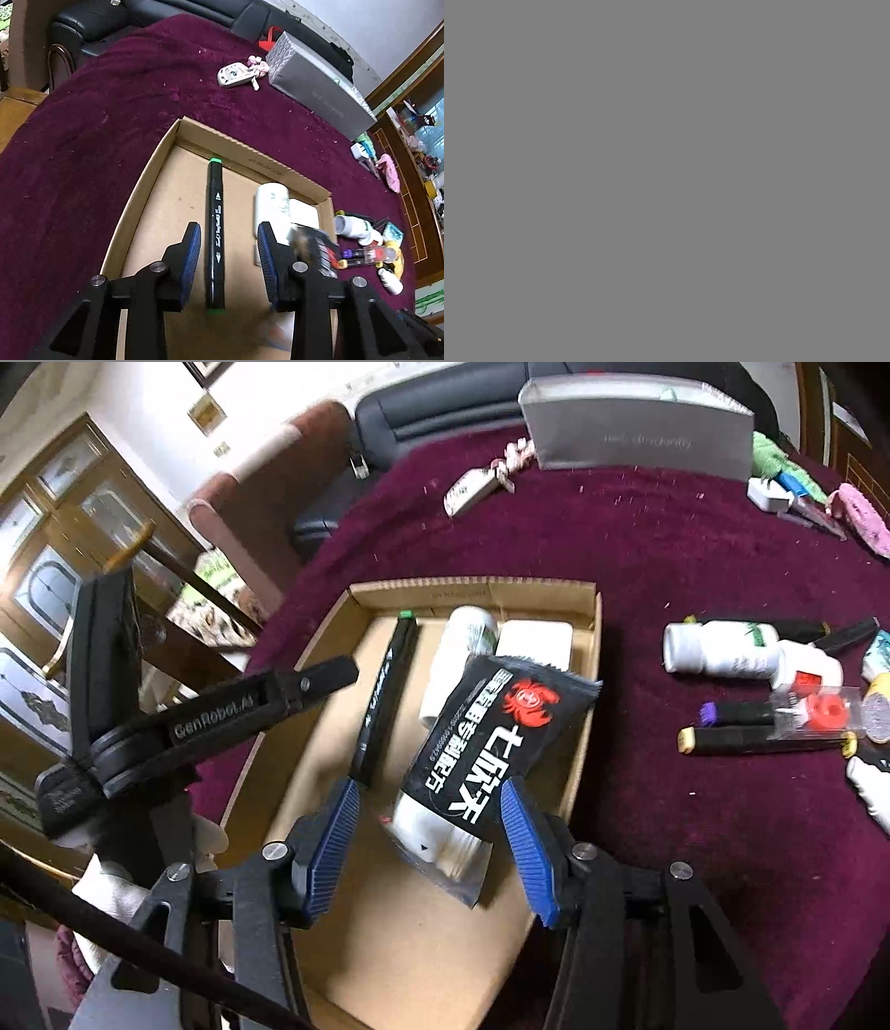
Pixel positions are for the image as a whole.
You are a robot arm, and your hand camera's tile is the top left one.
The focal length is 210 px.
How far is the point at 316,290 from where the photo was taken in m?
0.061

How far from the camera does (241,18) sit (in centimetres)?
102.6

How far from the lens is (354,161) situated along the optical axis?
43.0 centimetres

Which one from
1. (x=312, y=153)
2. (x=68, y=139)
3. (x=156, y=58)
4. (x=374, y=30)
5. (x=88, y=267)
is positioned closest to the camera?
(x=88, y=267)

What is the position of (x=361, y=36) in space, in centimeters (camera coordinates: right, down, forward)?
(116.3, -120.2, 109.1)

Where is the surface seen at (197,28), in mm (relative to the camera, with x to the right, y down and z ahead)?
(-62, -367, 395)

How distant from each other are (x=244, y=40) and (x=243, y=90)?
0.275 m

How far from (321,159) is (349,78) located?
1.456m

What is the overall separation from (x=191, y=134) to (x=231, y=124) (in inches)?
3.58

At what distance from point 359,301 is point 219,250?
11.7 cm

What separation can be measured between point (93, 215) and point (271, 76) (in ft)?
1.358

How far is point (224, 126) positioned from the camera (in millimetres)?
262

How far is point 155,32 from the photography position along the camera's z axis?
298 millimetres

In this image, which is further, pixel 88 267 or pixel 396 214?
pixel 396 214

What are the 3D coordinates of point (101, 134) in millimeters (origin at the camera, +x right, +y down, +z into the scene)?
(-117, -43, 169)

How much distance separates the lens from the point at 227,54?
37.9cm

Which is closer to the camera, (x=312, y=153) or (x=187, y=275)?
(x=187, y=275)

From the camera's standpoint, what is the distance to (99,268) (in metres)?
0.122

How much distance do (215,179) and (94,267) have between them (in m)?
0.130

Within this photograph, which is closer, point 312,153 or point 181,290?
point 181,290

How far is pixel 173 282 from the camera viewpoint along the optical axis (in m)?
0.071

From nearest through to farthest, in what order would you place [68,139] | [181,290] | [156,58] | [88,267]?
[181,290], [88,267], [68,139], [156,58]

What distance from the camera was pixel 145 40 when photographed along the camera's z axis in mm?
268
